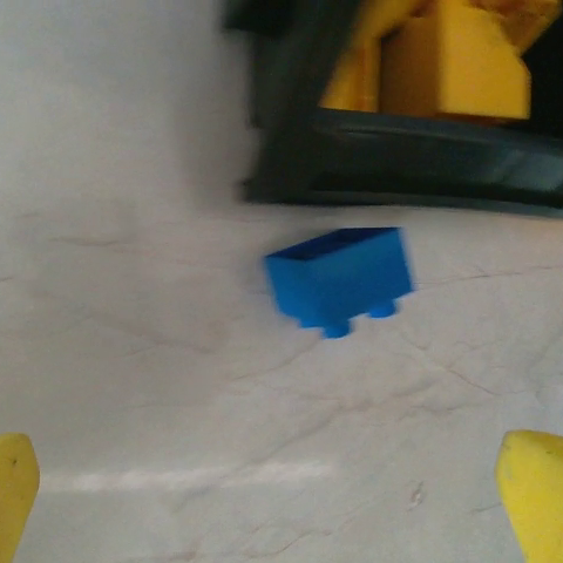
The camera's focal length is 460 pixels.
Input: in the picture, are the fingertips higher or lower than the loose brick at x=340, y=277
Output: In the picture, the fingertips appear lower than the loose brick at x=340, y=277.
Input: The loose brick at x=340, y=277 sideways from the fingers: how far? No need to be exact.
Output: About 2 centimetres to the right, I think.
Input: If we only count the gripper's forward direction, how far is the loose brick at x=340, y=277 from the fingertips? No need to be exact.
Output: Estimated 4 centimetres.
